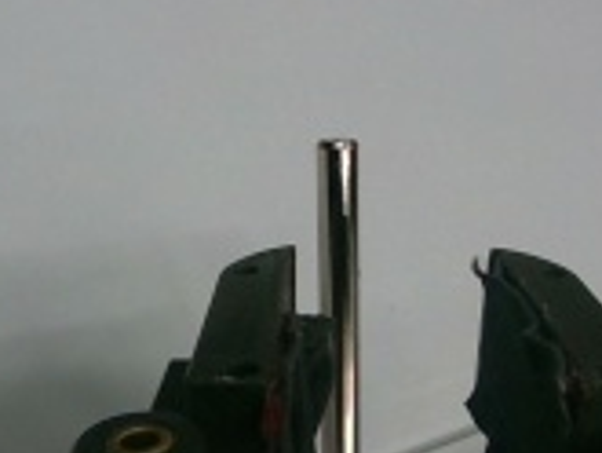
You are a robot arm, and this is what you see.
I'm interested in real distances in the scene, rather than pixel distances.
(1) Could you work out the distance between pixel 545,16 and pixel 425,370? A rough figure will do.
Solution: Roughly 20 cm.
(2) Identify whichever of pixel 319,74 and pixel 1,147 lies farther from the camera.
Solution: My answer is pixel 319,74.
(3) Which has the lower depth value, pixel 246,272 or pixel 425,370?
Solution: Pixel 246,272, I think.
